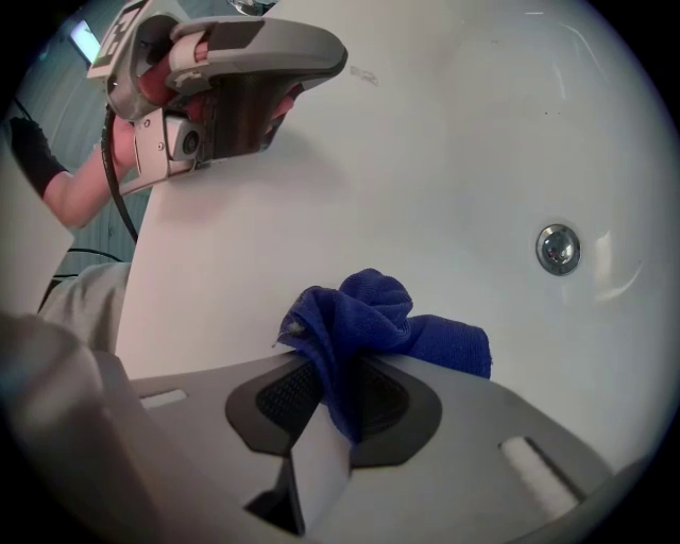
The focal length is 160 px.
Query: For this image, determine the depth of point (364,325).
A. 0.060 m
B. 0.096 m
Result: B. 0.096 m
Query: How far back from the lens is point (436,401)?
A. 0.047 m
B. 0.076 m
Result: A. 0.047 m
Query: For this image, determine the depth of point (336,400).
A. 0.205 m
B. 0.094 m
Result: B. 0.094 m
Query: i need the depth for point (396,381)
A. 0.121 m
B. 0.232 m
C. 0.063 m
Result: C. 0.063 m
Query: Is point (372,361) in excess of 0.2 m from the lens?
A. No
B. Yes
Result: A. No
